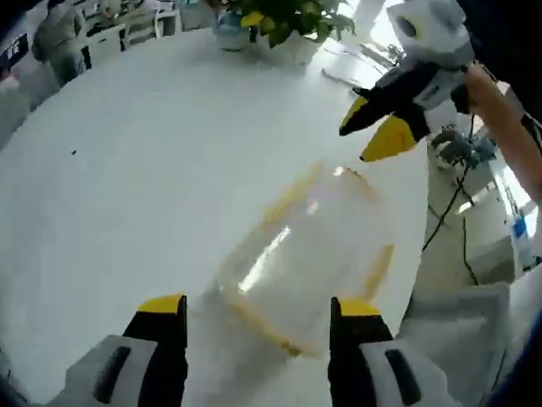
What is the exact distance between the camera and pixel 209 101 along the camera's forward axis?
32.1 cm

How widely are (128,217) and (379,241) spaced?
336mm

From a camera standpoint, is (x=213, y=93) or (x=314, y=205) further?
(x=213, y=93)

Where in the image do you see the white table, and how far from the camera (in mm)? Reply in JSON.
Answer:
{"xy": [134, 182], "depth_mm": 219}

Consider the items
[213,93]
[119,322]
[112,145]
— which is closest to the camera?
[119,322]

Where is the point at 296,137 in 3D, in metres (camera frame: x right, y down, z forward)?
(0.043, -0.108, 0.309)

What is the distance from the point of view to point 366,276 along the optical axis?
21.6cm

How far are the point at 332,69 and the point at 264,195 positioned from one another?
574 mm

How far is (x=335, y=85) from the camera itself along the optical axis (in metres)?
0.462

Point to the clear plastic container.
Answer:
[312,248]

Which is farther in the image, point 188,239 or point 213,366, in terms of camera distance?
point 188,239

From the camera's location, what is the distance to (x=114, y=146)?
0.785ft

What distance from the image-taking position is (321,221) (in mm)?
243

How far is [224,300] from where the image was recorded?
17.8cm

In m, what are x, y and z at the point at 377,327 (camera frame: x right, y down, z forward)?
(0.048, 0.054, 0.064)

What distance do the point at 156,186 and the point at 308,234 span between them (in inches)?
7.92

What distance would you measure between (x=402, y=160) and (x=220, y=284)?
1.384 ft

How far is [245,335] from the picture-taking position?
0.537 ft

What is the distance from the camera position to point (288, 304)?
7.36 inches

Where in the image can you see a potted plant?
[283,10]
